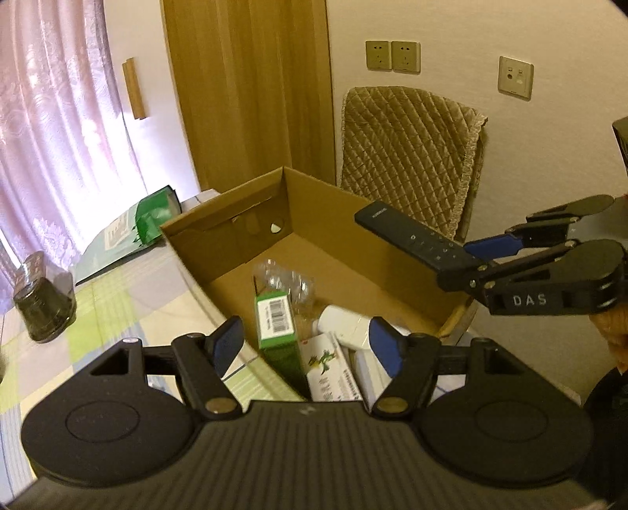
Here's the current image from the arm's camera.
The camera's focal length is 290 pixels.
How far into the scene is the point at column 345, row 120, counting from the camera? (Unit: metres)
0.791
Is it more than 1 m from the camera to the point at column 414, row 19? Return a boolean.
False
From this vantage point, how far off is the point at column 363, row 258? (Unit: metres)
0.400
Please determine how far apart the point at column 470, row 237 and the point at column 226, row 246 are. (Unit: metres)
0.672
